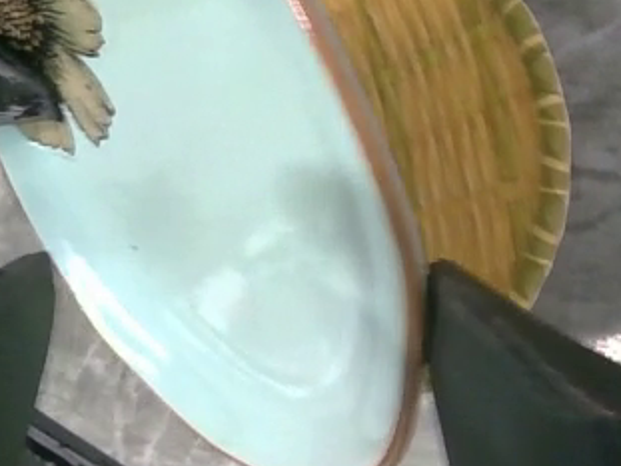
Need to know how much deeper pixel x=372, y=7 is than pixel x=202, y=225. (Unit: centimeters)
Answer:
around 6.7 centimeters
Estimate depth: pixel x=18, y=93. (Unit: centimeters)
Answer:
around 24.6 centimeters
closest to cam between pixel x=312, y=43 and pixel x=606, y=389?
Answer:
pixel x=606, y=389
How much distance separates the camera from pixel x=138, y=21? (Unit: centimeters)
Answer:
around 19.4 centimeters
Distance, pixel x=138, y=21 to pixel x=312, y=43? (Unit: centimeters)
Answer:
around 8.6 centimeters
Let me check the distance from pixel x=202, y=225 to pixel x=140, y=347. (Unit: centimeters)
Answer:
around 6.0 centimeters
